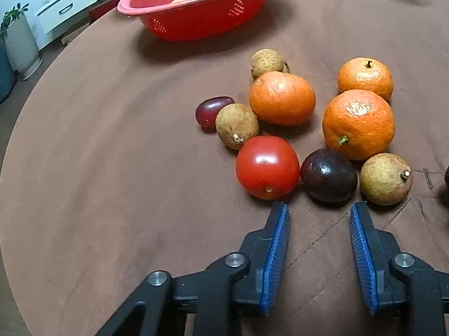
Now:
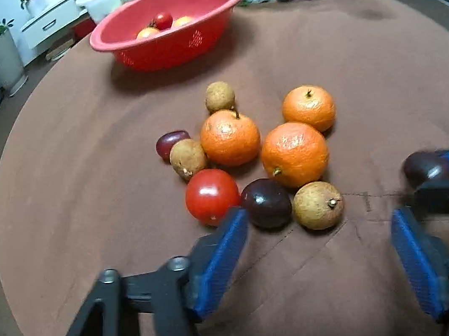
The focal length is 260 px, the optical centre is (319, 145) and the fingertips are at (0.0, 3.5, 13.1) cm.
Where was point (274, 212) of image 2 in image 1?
[340, 184]
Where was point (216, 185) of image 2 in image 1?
[276, 152]
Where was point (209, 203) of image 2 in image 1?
[267, 172]
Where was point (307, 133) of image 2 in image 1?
[377, 100]
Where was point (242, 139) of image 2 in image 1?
[303, 102]
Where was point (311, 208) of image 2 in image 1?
[384, 179]
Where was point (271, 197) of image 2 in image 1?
[337, 168]
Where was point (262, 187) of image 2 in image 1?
[326, 157]
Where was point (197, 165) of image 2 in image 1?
[250, 131]
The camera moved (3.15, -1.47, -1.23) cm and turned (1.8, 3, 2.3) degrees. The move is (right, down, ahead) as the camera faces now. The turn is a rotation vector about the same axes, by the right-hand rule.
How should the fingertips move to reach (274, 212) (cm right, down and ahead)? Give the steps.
In image 1: (340, 184)
Lens distortion: small
With the camera's turn undone = (340, 184) rotated by (-1.8, -3, -2.3) degrees = (328, 192)
Disparity in x = 328 - 274 = 54 px
Pixels from centre = 328 - 319 = 9 px
Depth = (focal length · move right - pixels from centre · move ahead) / disparity = (260 · 3.15 - 9 · (-1.23)) / 54 = (819 - (-11.07)) / 54 = 830.07 / 54 = 15.4 cm
Right of the camera ≈ -2.8 cm
Down from the camera ≈ 4.1 cm
From the fingertips = (right, down, depth) - fingertips = (-2.8, 4.1, 15.4) - (0.0, 3.5, 13.1) = (-2.8, 0.6, 2.3) cm
Between the fingers? no
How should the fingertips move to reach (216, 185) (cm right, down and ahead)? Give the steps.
In image 1: (276, 152)
Lens distortion: too large to triangulate
Estimated depth ≈ 14.3 cm
Right of the camera ≈ -6.0 cm
Down from the camera ≈ 2.3 cm
From the fingertips = (right, down, depth) - fingertips = (-6.0, 2.3, 14.3) - (0.0, 3.5, 13.1) = (-6.0, -1.2, 1.2) cm
Between the fingers? no
